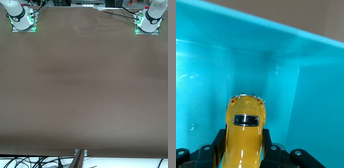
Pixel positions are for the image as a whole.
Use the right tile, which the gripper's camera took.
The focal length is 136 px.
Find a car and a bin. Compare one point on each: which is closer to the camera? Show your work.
Car: at (244, 122), depth ≈ 13.9 cm
Bin: at (191, 87), depth ≈ 17.3 cm
Comparison: 13.9 < 17.3
Answer: car
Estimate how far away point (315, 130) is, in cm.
17.9
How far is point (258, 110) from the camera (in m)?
0.148
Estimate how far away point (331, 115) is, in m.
0.160
